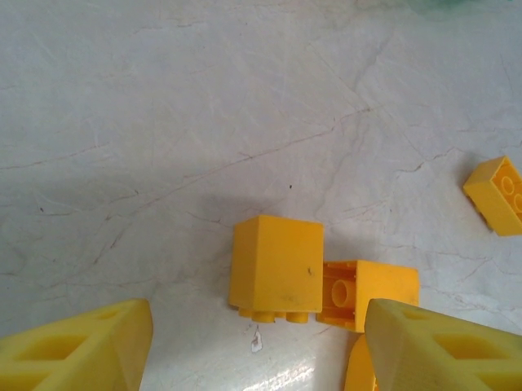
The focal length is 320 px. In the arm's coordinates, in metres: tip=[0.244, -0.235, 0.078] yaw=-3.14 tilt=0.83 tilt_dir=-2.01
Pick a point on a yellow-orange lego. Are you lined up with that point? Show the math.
Yellow-orange lego: pixel (278, 265)
Where the gripper would land if lowered straight down: (202, 307)
Offset right in the image ~ 0.022 m
Offset up in the image ~ 0.017 m
Image right, in the arm's axes = (cos(yaw), sin(yaw)) = (cos(-3.14), sin(-3.14)) = (-1.000, -0.002)
Image up, in the arm's axes = (-sin(yaw), cos(yaw)) = (0.002, -1.000)
Move = offset right * image right + offset up * image up = 0.022 * (-1.000, -0.002) + 0.017 * (0.002, -1.000) = (-0.022, -0.017) m
Goal = tip + move = (0.244, -0.235) + (-0.022, -0.017) = (0.222, -0.252) m
Length of the move = sqrt((-0.022)**2 + (-0.017)**2) = 0.028 m
Lined up (within 0.02 m)? 0.028 >= 0.02, so no
